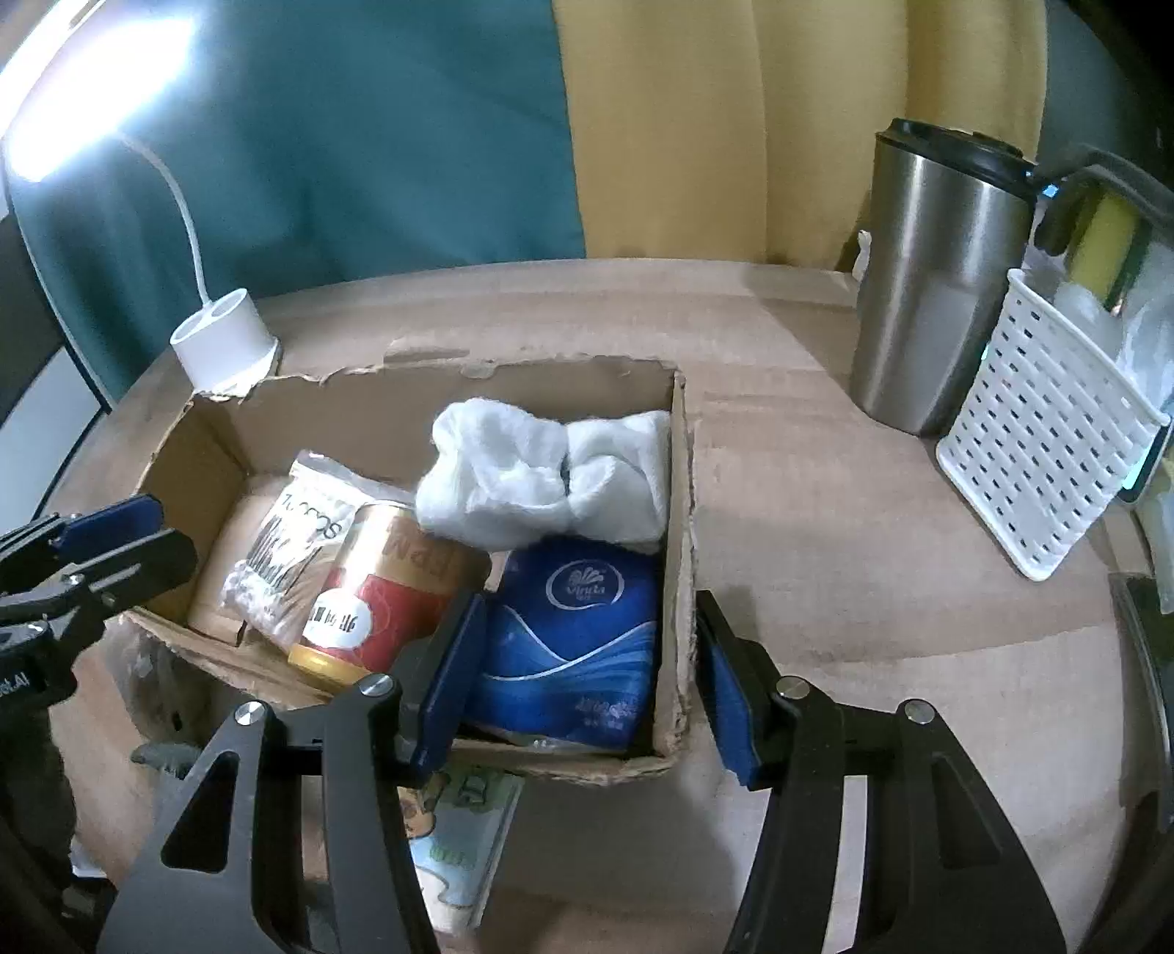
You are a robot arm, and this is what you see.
the can at (393,577) vs the cardboard box at (221,461) nearer camera: the can
width across the white cloth at (495,488): 0.045 m
